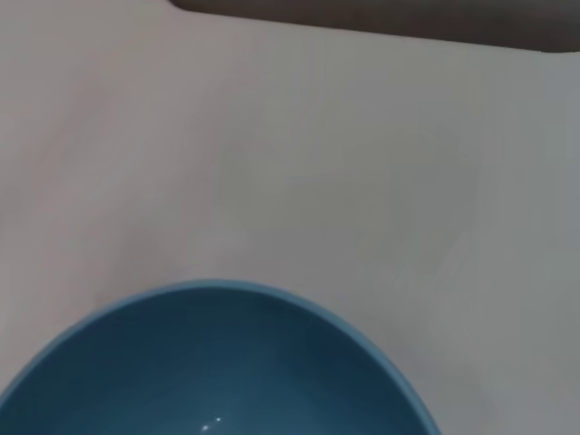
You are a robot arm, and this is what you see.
what is distance of the spot at (325, 67) to the camera
I need it in millimetres. Roughly is fine.
Around 425 millimetres
camera to the spot at (256, 177) distance pls
I need it in millimetres. Roughly is fine.
Around 371 millimetres
So is the spot at (106, 48) further from the camera than 200 millimetres, would you say?
Yes
